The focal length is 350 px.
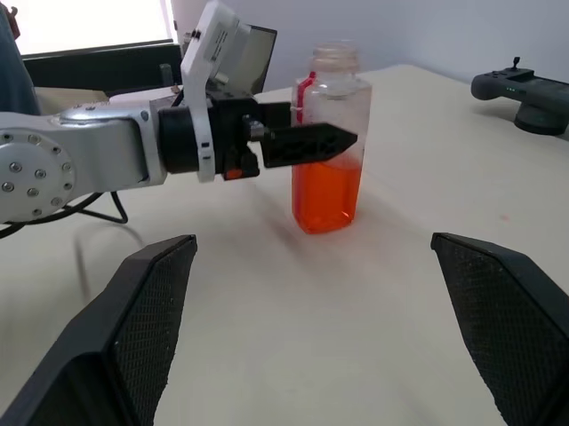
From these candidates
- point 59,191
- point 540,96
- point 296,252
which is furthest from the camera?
point 540,96

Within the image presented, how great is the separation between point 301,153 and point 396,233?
0.13m

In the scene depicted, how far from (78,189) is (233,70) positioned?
140 millimetres

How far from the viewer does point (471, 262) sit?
0.08m

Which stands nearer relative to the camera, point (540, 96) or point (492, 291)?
point (492, 291)

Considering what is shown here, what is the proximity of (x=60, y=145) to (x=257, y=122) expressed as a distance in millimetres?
127

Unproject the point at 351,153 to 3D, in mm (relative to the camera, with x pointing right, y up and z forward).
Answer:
(60, 49, 292)

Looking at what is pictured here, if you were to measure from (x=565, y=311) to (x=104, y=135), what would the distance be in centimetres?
24.3

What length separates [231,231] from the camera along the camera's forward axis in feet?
1.11

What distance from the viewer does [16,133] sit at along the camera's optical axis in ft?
0.66

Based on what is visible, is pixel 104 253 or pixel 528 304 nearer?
pixel 528 304

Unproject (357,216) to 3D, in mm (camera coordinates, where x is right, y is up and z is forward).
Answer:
(78, -4, 349)

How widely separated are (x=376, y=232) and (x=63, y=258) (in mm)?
287

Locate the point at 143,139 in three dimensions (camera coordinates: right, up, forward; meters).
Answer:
(-0.093, 0.051, 0.239)

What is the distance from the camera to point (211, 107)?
0.809 ft

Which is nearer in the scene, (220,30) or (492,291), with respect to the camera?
(492,291)

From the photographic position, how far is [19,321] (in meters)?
0.26

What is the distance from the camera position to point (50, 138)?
0.21m

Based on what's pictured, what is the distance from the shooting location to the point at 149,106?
0.24 meters

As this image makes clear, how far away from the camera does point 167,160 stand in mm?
252

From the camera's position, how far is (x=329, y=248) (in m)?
0.31

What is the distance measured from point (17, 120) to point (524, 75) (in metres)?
0.64

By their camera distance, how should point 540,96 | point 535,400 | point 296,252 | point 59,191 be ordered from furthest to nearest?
point 540,96 → point 296,252 → point 59,191 → point 535,400
